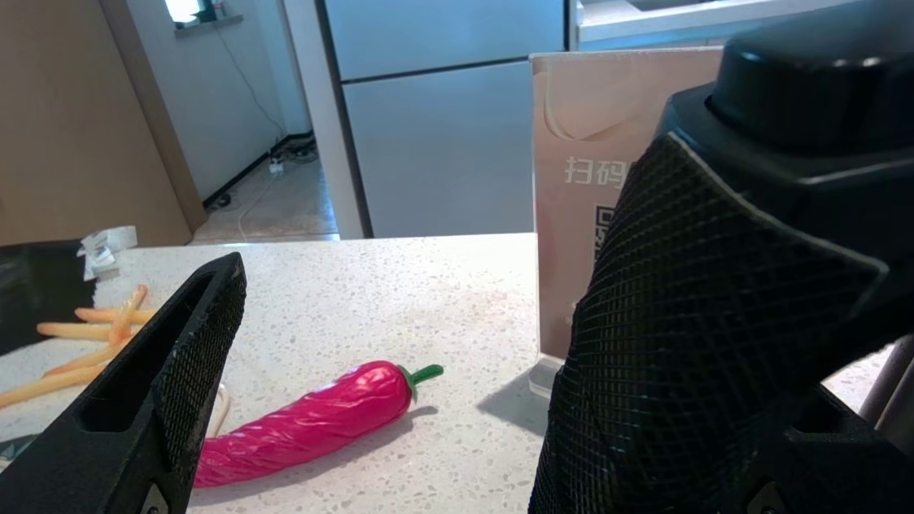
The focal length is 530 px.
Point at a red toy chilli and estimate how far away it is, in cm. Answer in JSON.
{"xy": [352, 407], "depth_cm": 25.3}
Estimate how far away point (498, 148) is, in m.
1.569
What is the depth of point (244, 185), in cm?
329.1
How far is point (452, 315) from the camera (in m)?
0.351
